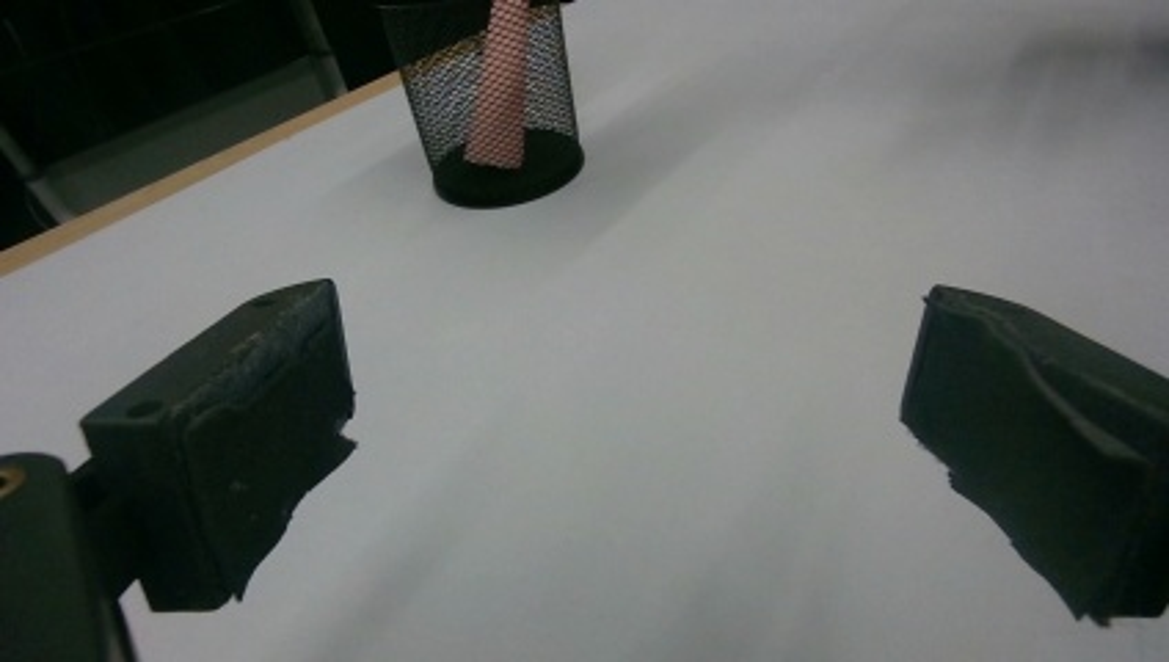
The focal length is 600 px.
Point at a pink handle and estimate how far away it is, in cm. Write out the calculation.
Pixel: (500, 84)
Edge pixels: (482, 80), (526, 85)
Size in the image = sqrt((526 - 482)^2 + (85 - 80)^2) = 44 px
Actual size: about 2.0 cm
Depth = focal length * actual size / size in the image = 600 * 2.0 / 44 = 27.3 cm
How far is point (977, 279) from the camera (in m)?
0.214
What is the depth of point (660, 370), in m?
0.201
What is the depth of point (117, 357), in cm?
24.9
